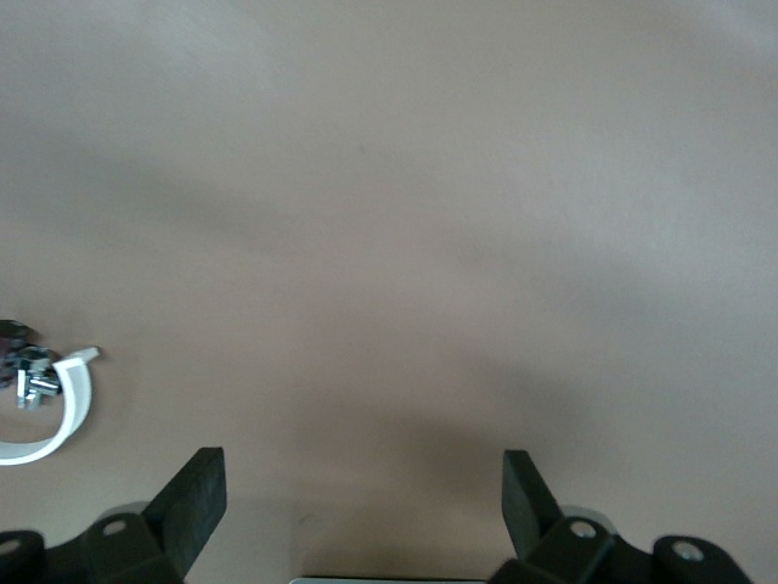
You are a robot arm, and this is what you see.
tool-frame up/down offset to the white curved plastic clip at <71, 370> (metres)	down: 0.026
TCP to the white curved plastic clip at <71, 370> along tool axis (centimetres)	25.4
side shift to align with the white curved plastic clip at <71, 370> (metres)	left: 0.280
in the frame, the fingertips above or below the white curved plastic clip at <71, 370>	below
